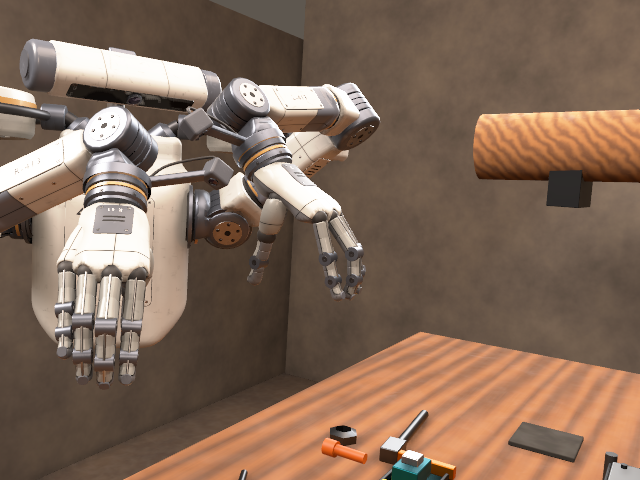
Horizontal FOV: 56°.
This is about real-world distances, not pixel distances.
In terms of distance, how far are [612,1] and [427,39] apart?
2.835ft

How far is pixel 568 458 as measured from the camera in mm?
926

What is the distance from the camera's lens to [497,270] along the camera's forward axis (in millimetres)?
3011

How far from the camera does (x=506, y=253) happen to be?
9.786ft

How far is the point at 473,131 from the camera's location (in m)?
3.032

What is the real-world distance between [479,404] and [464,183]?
2059mm

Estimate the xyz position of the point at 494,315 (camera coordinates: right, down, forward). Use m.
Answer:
(0.873, 0.378, 3.031)

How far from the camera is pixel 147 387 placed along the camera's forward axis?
275.5cm

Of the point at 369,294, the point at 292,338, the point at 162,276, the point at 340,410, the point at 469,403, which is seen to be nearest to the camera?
the point at 162,276

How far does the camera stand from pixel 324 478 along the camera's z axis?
2.725 ft

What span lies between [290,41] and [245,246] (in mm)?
1190

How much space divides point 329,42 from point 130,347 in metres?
3.163

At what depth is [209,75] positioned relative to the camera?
1019 mm

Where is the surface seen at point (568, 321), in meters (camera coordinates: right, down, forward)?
(1.169, 0.383, 2.852)

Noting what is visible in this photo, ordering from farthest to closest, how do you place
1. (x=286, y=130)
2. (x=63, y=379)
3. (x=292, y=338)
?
1. (x=292, y=338)
2. (x=63, y=379)
3. (x=286, y=130)

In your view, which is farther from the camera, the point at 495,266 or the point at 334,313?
the point at 334,313

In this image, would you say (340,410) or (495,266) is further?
(495,266)

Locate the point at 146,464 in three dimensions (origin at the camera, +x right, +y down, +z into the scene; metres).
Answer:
(-0.710, 0.918, 2.479)

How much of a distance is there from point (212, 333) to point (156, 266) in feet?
7.174

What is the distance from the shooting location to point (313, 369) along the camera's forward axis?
361.0 centimetres

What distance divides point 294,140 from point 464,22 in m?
2.391

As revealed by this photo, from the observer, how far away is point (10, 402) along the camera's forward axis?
218.4 centimetres

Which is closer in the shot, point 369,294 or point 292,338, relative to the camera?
point 369,294
